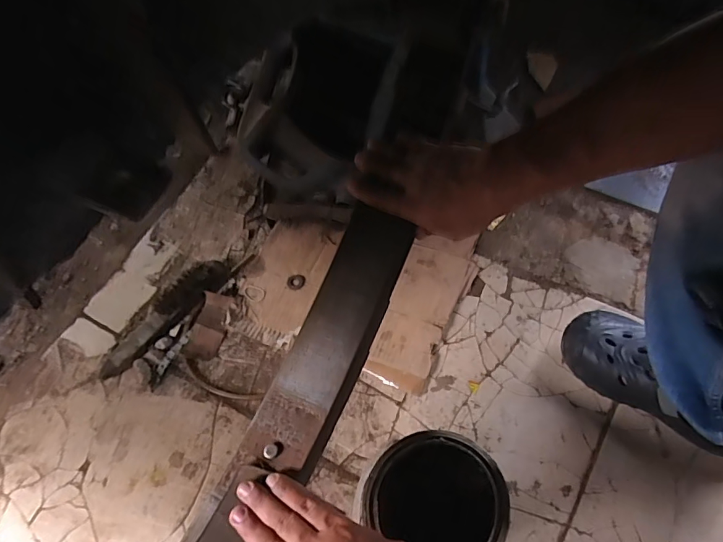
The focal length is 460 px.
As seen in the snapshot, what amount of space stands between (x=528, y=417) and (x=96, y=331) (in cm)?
69.1

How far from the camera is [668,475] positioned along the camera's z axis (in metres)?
0.529

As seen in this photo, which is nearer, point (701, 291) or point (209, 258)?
point (701, 291)

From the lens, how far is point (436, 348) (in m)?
0.683

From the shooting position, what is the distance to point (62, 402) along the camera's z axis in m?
0.743

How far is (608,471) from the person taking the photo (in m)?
0.548

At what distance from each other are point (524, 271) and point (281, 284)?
400 mm

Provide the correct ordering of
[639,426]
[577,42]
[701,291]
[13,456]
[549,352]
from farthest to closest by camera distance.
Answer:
[577,42] > [13,456] > [549,352] > [639,426] > [701,291]

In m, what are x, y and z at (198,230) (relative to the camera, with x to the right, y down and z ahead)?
(-0.277, -0.065, 0.846)

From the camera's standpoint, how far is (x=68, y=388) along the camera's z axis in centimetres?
75.1

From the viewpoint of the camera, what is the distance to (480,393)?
63.8 centimetres

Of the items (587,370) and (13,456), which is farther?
(13,456)

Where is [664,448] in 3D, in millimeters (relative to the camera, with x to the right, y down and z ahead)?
(406, 237, 544)

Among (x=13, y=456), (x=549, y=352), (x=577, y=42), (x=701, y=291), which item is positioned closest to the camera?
(x=701, y=291)

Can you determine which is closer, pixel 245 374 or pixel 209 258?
pixel 245 374

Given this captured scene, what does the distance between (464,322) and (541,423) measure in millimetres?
190

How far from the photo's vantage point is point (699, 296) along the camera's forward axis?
12.61 inches

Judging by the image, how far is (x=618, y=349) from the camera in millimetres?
565

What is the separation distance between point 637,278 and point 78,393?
88.4cm

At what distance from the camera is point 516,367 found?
646 millimetres

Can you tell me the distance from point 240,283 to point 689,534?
29.11 inches

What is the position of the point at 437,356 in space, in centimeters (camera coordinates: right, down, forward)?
(11.8, 13.3, 68.3)

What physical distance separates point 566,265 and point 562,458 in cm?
30.4
